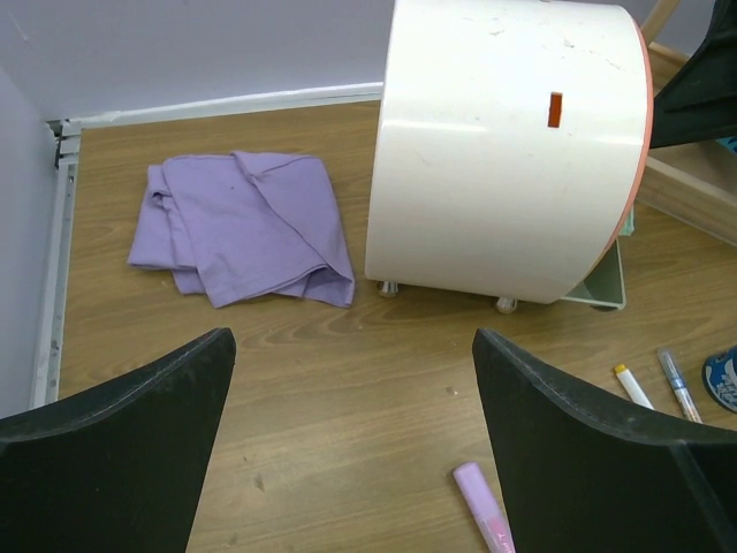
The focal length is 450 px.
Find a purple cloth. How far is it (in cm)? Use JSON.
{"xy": [244, 225], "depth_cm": 46.8}
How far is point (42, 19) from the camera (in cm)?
47.3
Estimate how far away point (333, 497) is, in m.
0.390
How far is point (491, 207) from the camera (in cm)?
30.0
